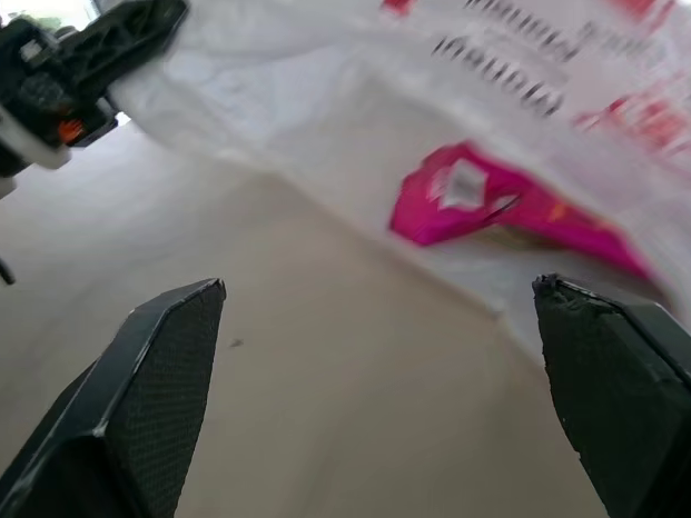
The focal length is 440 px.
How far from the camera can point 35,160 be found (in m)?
0.220

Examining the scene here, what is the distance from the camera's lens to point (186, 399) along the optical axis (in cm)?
7.8

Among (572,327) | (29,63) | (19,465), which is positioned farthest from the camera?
(29,63)

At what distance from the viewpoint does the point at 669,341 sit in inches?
2.60

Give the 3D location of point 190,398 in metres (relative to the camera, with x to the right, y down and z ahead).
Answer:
(-0.028, 0.026, 0.080)

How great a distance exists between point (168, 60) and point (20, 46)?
0.065m

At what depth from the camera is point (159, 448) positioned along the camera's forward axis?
66mm

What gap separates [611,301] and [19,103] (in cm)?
25.3

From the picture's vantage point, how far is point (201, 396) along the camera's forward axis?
87mm

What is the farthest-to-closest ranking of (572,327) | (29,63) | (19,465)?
(29,63), (572,327), (19,465)

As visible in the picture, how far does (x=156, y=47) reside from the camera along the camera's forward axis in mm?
220

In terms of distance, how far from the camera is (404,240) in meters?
0.283

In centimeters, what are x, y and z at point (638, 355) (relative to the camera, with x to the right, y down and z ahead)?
(4.4, 1.4, 6.6)

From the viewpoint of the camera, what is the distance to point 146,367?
2.52 inches

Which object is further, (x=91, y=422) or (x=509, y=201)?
(x=509, y=201)

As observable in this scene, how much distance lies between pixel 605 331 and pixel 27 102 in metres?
0.252

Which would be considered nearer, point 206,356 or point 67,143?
point 206,356

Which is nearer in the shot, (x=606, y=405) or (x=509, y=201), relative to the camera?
(x=606, y=405)

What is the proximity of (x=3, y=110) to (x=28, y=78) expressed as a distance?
2.0cm

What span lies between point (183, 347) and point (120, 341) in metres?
0.012

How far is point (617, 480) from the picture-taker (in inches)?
2.77

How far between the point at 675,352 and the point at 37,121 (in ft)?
0.855

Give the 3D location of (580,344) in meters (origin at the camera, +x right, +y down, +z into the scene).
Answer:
(0.043, 0.016, 0.081)
